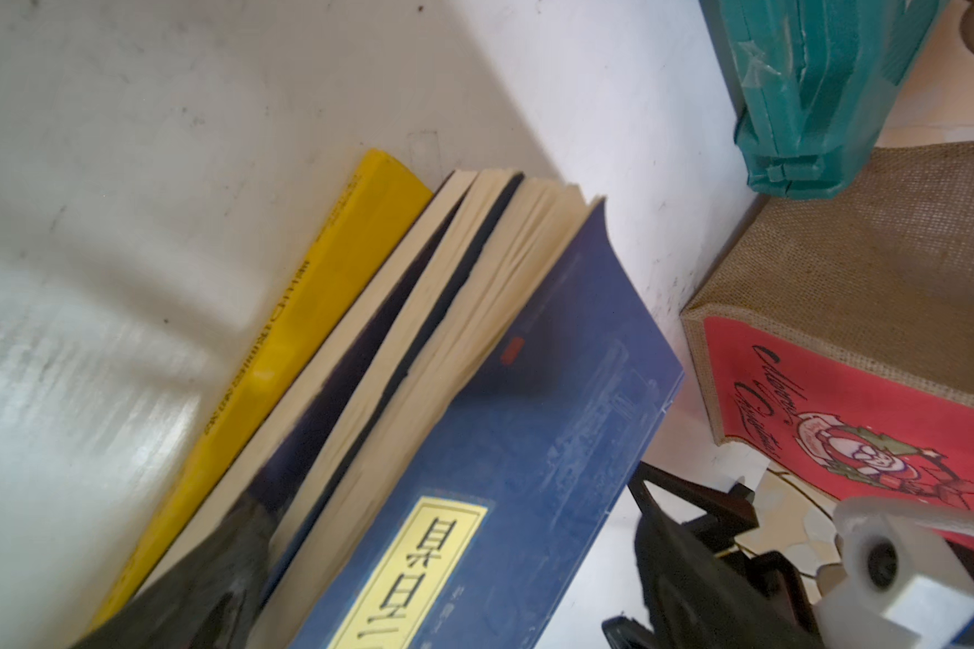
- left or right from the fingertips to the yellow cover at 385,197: left
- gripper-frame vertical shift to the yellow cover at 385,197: up 0.068 m
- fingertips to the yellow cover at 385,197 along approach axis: 0.055 m
